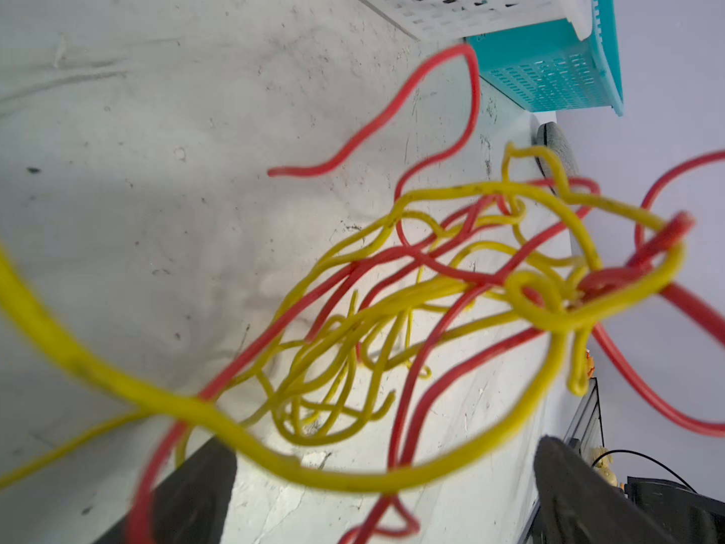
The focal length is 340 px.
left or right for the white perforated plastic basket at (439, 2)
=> right
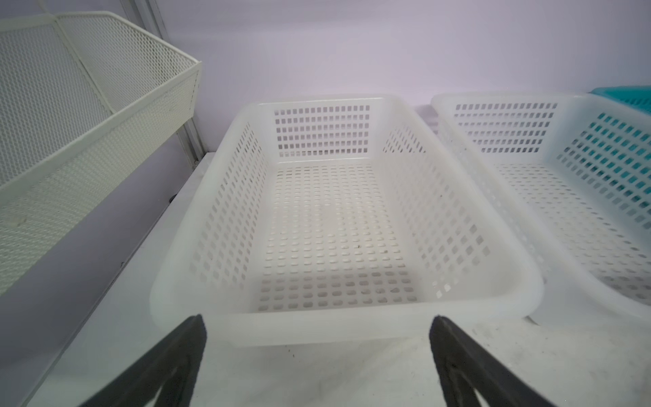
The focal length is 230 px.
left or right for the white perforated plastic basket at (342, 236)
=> right
